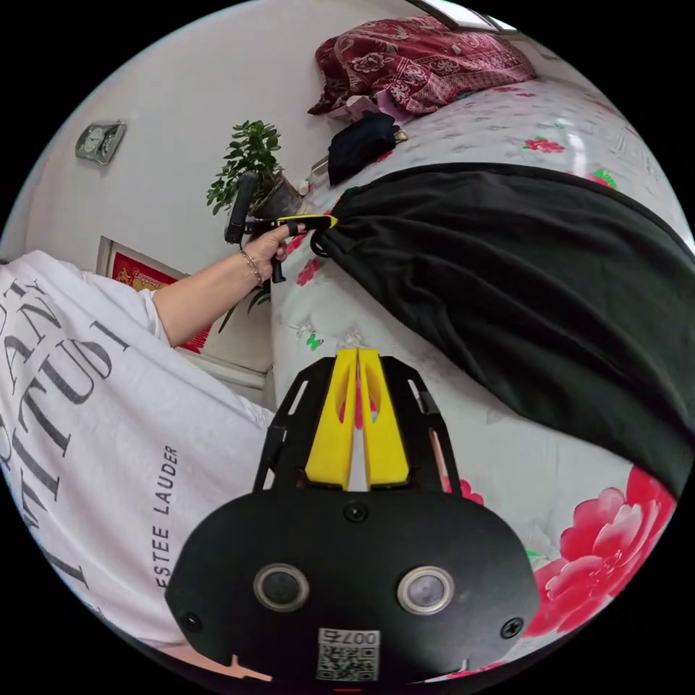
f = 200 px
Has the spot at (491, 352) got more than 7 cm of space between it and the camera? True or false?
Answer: true
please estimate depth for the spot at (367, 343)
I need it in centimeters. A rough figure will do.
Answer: 26 cm
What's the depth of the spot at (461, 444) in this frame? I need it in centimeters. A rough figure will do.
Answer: 15 cm
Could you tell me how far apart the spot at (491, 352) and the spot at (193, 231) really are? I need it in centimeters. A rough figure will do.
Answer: 152 cm
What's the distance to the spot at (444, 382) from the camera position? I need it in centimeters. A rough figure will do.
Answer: 18 cm
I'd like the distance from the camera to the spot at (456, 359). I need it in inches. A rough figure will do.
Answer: 7 in
